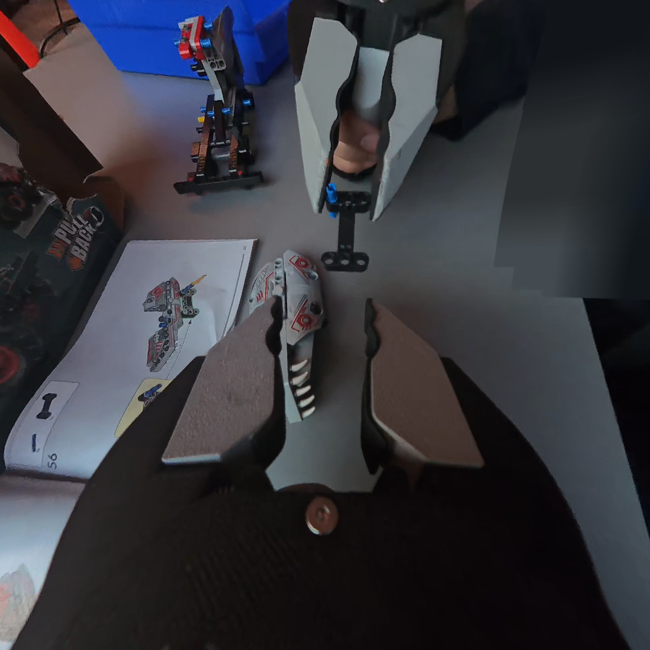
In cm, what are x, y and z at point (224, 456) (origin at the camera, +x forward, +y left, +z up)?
(6.3, 2.3, -3.1)

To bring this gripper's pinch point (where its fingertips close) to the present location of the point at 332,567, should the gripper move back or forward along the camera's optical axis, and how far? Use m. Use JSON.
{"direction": "back", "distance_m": 0.109}

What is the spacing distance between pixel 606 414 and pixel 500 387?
0.054m

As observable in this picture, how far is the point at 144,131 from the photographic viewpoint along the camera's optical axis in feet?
1.106

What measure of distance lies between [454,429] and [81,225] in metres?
0.294

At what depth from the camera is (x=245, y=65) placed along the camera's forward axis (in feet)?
1.077

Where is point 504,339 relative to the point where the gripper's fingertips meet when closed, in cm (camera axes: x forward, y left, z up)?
(2.7, -11.8, -2.4)

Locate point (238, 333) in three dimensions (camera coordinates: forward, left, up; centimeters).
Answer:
(10.4, 3.3, -0.3)

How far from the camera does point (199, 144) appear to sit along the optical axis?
0.271 metres

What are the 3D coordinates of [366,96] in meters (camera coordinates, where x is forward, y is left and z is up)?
(0.173, -0.026, 0.145)

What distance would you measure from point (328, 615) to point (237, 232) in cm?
25.5

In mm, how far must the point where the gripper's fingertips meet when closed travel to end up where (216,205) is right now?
185

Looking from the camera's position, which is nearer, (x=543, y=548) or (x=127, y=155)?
(x=543, y=548)

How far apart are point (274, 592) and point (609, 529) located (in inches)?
7.22

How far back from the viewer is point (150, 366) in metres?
0.193

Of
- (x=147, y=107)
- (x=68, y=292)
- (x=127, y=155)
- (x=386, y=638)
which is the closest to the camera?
(x=386, y=638)

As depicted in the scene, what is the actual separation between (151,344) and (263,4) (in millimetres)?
557

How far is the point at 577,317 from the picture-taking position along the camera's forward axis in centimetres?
17.9

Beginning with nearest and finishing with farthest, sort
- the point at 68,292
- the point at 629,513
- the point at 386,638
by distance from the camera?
the point at 386,638 < the point at 629,513 < the point at 68,292

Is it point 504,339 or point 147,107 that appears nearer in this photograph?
point 504,339

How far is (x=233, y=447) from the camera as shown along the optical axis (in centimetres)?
6.5

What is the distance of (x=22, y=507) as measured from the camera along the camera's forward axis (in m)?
0.148

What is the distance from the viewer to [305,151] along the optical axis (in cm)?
13.6

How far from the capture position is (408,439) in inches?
2.62

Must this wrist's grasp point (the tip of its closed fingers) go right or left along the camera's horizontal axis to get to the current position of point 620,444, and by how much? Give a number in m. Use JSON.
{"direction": "right", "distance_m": 0.160}

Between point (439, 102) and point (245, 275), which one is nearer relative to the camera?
point (439, 102)
